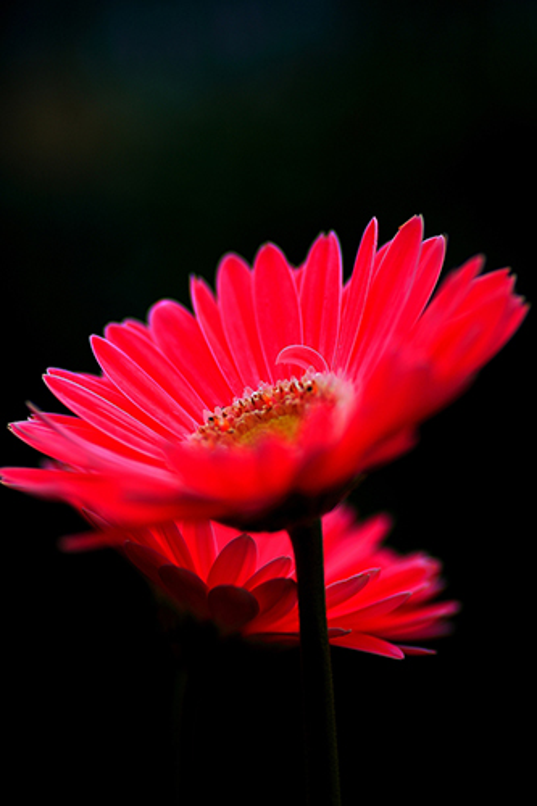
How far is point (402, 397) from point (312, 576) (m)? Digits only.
0.036
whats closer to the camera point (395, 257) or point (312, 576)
point (312, 576)
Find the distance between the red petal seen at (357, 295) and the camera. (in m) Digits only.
0.205
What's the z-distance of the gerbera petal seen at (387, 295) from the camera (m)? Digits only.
0.192
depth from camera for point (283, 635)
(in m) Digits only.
0.183
